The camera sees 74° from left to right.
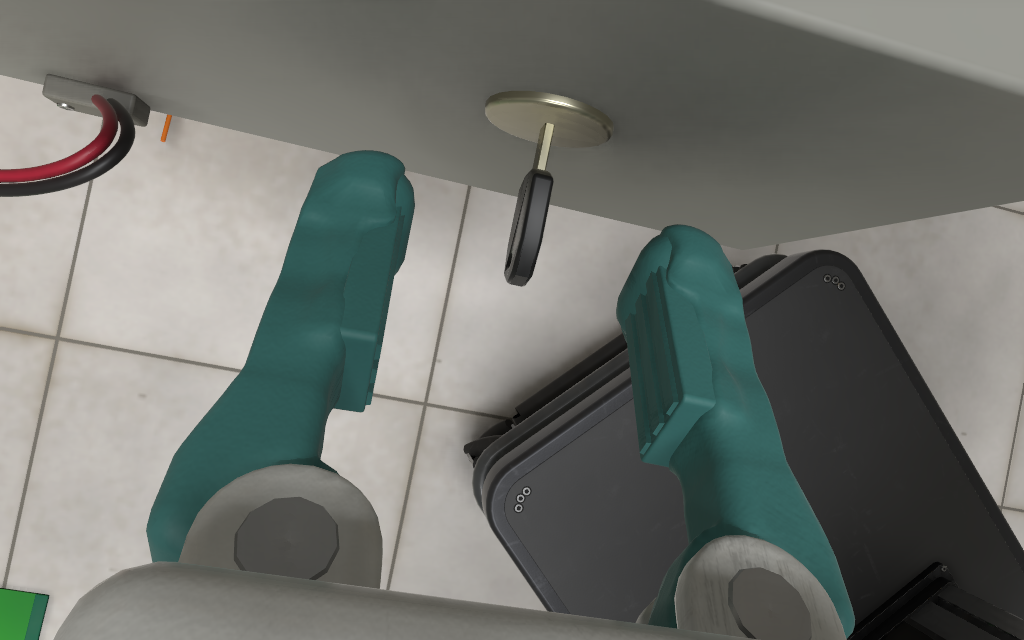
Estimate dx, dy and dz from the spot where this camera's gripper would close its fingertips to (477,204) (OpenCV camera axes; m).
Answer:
(-0.043, -0.123, 0.674)

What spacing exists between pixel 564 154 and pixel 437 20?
6.0cm

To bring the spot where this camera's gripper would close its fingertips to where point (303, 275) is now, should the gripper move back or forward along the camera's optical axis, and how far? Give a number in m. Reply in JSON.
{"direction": "back", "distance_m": 0.029}

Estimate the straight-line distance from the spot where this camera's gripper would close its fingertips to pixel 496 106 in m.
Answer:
0.03

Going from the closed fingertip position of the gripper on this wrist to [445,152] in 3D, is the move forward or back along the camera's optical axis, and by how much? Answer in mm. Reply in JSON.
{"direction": "forward", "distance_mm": 50}

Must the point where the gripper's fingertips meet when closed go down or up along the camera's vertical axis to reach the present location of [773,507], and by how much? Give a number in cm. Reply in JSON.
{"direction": "down", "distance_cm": 3.7}

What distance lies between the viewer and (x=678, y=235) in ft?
0.38

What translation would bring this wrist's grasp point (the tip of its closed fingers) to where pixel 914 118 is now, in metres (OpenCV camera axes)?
(0.057, -0.016, -0.024)

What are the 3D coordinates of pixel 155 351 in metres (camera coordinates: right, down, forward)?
(-0.391, 0.035, 0.739)

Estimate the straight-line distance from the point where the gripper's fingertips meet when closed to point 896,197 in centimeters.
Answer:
7.8

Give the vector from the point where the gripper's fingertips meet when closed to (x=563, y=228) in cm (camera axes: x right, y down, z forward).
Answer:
(6.0, -9.7, 69.2)

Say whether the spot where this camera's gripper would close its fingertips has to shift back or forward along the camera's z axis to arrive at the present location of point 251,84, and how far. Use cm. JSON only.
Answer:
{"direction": "forward", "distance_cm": 2.5}

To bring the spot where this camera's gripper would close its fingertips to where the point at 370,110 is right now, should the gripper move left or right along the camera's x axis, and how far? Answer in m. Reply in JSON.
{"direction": "left", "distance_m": 0.033}

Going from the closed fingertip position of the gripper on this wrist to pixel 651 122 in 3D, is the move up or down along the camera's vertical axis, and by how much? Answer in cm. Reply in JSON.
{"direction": "up", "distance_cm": 2.2}

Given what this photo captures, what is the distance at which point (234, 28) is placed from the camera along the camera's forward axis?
116 millimetres

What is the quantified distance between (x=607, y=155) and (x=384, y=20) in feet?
0.20

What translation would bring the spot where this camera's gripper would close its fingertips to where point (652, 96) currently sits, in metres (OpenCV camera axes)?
(0.021, -0.023, -0.013)

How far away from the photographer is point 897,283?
891 mm

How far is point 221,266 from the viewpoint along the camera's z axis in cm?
74.9

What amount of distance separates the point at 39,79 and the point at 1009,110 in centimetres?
21.8
